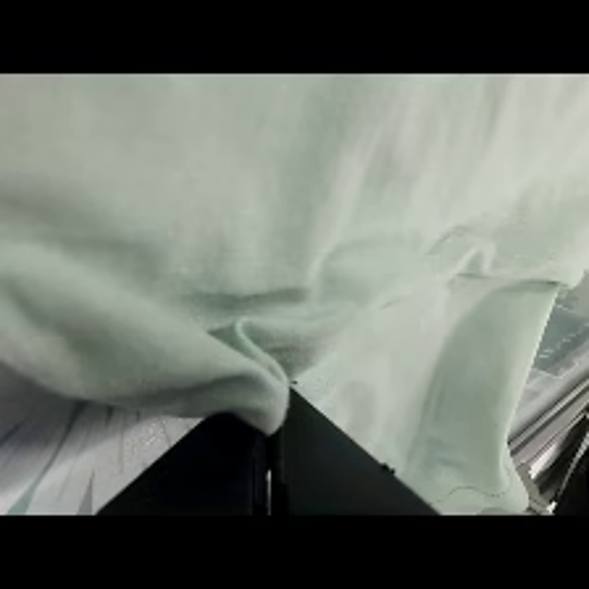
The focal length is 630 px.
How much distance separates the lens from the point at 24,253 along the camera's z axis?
10.7 cm

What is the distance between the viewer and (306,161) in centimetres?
14.2

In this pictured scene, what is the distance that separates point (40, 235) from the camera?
0.108 meters

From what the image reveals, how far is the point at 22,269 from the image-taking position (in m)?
0.107

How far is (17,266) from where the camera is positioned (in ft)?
0.348

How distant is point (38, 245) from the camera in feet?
0.355

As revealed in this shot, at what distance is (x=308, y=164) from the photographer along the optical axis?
143mm

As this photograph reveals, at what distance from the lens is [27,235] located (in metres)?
0.107
